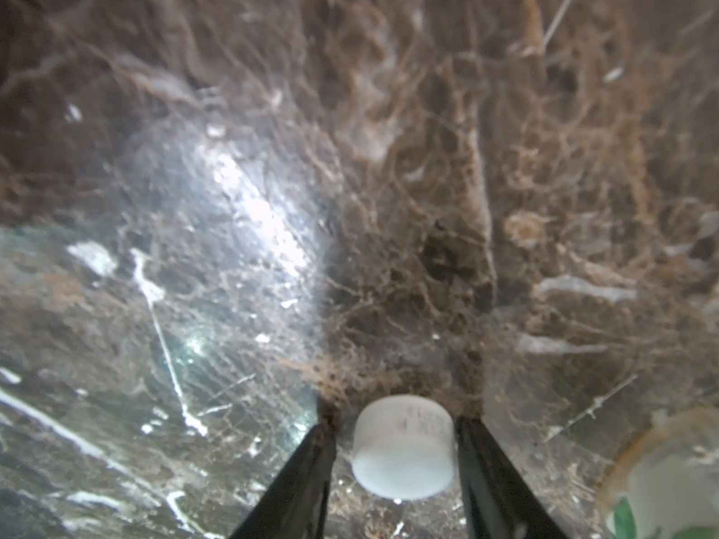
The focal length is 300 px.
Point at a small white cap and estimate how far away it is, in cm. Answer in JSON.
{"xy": [403, 464], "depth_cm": 8.5}
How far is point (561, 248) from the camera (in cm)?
6.6
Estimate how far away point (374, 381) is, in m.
0.09
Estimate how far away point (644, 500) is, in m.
0.09
